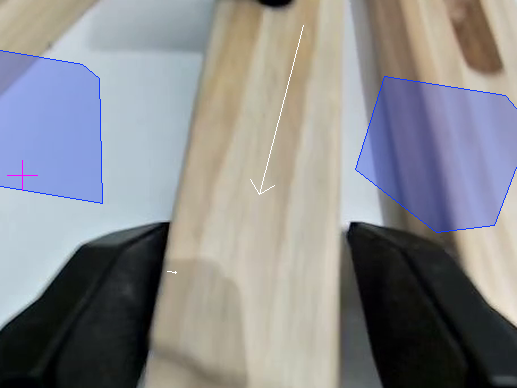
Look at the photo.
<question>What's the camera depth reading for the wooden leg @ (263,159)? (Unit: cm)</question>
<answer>8.4 cm.</answer>
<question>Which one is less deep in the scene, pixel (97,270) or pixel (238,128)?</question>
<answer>Pixel (97,270).</answer>
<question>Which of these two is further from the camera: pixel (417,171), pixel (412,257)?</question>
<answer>Pixel (417,171).</answer>
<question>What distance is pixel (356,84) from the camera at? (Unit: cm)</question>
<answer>12.2 cm.</answer>
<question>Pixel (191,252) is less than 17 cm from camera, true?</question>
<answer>Yes.</answer>
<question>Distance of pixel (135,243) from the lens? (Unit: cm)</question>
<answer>7.4 cm.</answer>
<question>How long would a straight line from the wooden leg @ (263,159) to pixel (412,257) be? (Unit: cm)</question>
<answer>4.0 cm.</answer>
